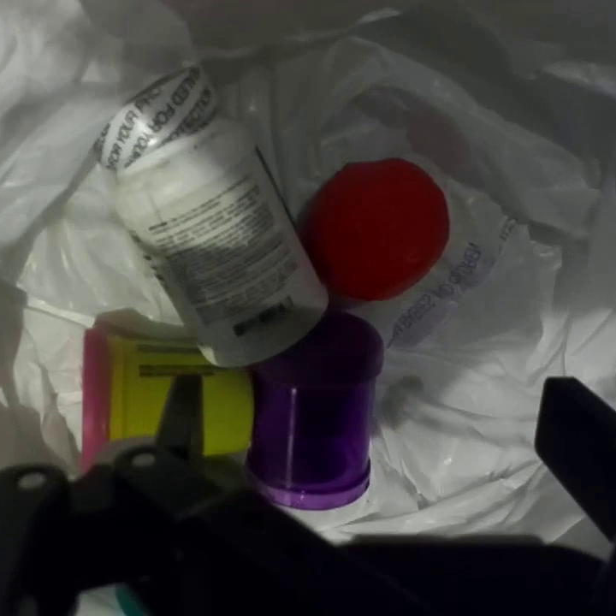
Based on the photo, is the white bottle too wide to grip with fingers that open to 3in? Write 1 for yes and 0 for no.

0

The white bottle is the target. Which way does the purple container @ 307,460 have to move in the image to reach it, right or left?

Left

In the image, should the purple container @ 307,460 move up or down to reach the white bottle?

Up

